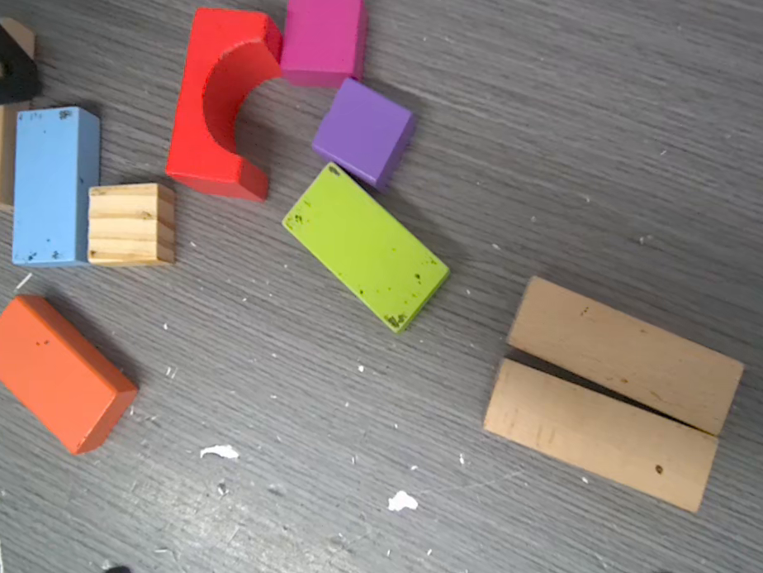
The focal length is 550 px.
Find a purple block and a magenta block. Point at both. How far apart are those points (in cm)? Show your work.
Purple block: pixel (368, 127), depth: about 20.9 cm
Magenta block: pixel (324, 27), depth: about 21.5 cm
Difference across the image: about 4.2 cm
Depth difference = 21.5 - 20.9 = 0.6 cm
Total distance = sqrt(difference across the image^2 + depth difference^2) = sqrt(4.2^2 + 0.6^2) = 4.2 cm
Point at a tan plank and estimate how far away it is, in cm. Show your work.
Location: (682, 379)
Edges: (518, 310), (732, 400)
Size in the image = sqrt((732 - 518)^2 + (400 - 310)^2) = 232 px
Actual size: about 7.5 cm
Distance from the camera = focal length * actual size / size in the image = 550 * 7.5 / 232 = 17.8 cm
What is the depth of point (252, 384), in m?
0.223
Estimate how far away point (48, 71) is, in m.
0.248
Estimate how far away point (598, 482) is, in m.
0.201
